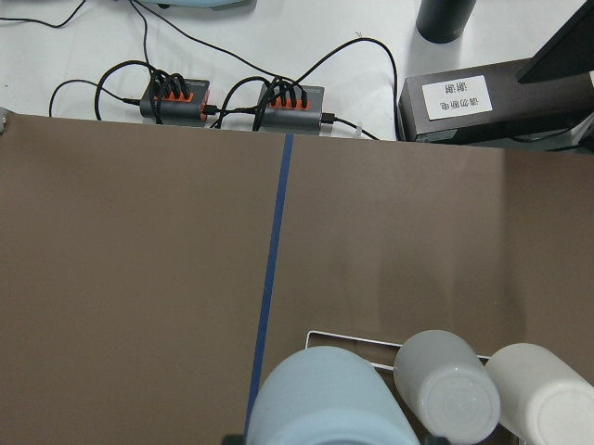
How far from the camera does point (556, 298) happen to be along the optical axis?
1.509 feet

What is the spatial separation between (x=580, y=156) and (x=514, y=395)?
12.19 inches

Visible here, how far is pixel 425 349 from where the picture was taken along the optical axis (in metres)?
0.349

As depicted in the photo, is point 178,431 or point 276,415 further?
point 178,431

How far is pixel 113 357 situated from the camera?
0.492m

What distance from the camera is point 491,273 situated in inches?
18.56

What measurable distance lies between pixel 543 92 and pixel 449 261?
0.261 meters

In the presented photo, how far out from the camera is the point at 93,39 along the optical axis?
702mm

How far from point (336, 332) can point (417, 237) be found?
14.0 cm

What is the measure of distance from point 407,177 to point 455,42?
27.7 centimetres

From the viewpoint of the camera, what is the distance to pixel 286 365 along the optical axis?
180mm

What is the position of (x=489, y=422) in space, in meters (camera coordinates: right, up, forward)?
(0.134, -0.141, 0.299)

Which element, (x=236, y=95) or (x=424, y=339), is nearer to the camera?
(x=424, y=339)

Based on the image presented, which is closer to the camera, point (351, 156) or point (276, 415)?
point (276, 415)

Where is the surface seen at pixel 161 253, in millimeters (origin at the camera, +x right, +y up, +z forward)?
(-162, -39, 511)

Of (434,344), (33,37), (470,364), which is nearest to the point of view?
(470,364)

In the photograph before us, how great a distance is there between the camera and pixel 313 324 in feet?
1.570

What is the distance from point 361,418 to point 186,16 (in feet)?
2.325

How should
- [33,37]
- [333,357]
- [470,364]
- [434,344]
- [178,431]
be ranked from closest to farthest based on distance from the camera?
[333,357] < [470,364] < [434,344] < [178,431] < [33,37]

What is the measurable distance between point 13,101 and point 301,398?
2.478 feet

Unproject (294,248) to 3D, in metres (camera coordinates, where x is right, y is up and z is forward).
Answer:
(-0.004, -0.032, 0.497)

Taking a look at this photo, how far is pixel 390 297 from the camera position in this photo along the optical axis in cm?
47.6

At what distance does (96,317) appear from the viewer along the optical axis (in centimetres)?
50.3
